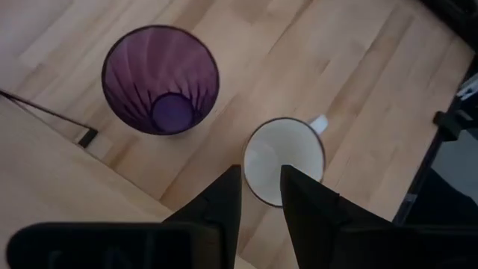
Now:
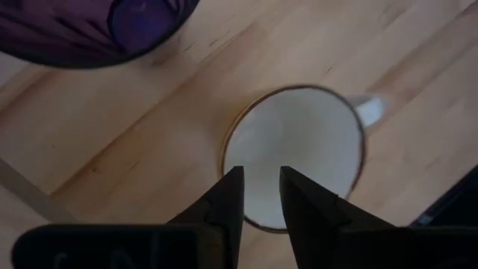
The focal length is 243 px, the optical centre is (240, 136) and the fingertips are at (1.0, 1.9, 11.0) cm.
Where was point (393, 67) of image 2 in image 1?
[338, 95]
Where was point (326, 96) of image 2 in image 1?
[291, 121]
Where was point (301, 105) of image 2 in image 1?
[280, 132]
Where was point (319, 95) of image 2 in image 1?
[284, 123]
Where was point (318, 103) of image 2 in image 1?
[289, 128]
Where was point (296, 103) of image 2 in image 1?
[277, 131]
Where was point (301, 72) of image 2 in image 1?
[276, 114]
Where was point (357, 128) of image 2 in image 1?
[315, 137]
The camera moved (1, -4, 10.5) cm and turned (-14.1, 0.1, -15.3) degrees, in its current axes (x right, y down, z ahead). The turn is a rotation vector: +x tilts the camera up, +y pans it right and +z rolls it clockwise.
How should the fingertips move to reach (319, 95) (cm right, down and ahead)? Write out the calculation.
Match in image 1: (284, 123)
Lens distortion: small
With the camera's turn undone = (284, 123) rotated by (14.1, -0.1, 15.3) degrees = (295, 75)
Disparity in x = 295 - 319 = -24 px
Pixels from centre = 295 - 240 = 55 px
Depth = (focal length × move right - pixels from centre × move ahead) / disparity = (243 × 1 - 55 × 10.5) / (-24) = (243 - 577.5) / (-24) = -334.5 / (-24) = 13.9 cm
Right of the camera = (x - centre x) × depth / focal length = (319 - 240) × 13.9 / 243 = 4.5 cm
Down from the camera = (y - centre y) × depth / focal length = (95 - 136) × 13.9 / 243 = -2.3 cm
From the fingertips = (right, down, depth) - fingertips = (4.5, -2.3, 13.9) - (1.0, 1.9, 11.0) = (3.5, -4.2, 2.9) cm
Would closing now pinch that exact spot? no
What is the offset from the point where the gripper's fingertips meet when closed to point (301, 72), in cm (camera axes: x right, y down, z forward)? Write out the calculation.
Match in image 1: (276, 114)
Lens distortion: small
With the camera's turn undone = (276, 114) rotated by (14.1, -0.1, 15.3) degrees = (290, 63)
Disparity in x = 290 - 301 = -11 px
Pixels from centre = 290 - 240 = 50 px
Depth = (focal length × move right - pixels from centre × move ahead) / disparity = (243 × 1 - 50 × 10.5) / (-11) = (243 - 525) / (-11) = -282 / (-11) = 25.6 cm
Right of the camera = (x - centre x) × depth / focal length = (301 - 240) × 25.6 / 243 = 6.4 cm
Down from the camera = (y - centre y) × depth / focal length = (72 - 136) × 25.6 / 243 = -6.7 cm
From the fingertips = (right, down, depth) - fingertips = (6.4, -6.7, 25.6) - (1.0, 1.9, 11.0) = (5.4, -8.6, 14.6) cm
Would closing now pinch that exact spot? no
